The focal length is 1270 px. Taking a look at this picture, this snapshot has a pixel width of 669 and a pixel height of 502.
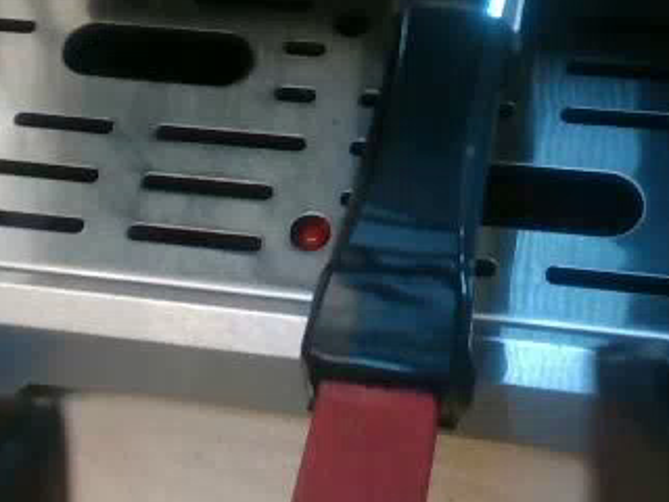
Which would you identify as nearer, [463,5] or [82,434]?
[463,5]

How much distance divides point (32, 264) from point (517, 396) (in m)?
0.131

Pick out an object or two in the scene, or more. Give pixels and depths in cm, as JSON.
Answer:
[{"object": "drip tray", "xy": [95, 151], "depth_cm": 35.3}]

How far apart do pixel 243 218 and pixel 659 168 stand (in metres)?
0.109

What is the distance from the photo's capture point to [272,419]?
373mm

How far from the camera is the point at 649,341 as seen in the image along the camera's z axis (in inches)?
12.27

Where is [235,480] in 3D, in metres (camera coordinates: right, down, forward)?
(-0.028, 0.065, 0.366)

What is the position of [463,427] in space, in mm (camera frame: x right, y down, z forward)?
(33, 46, 336)

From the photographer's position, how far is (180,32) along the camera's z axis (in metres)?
0.370

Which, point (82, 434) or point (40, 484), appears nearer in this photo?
point (40, 484)

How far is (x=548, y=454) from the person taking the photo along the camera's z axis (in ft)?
1.183

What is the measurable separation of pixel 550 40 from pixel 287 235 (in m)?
0.093

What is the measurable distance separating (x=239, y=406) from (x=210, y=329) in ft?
0.100

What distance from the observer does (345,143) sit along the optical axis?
1.137 ft

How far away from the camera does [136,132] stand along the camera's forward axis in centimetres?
35.4

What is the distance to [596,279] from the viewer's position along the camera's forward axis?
0.322 meters

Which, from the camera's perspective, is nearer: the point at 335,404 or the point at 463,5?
the point at 335,404

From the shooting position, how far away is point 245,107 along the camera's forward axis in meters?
0.355
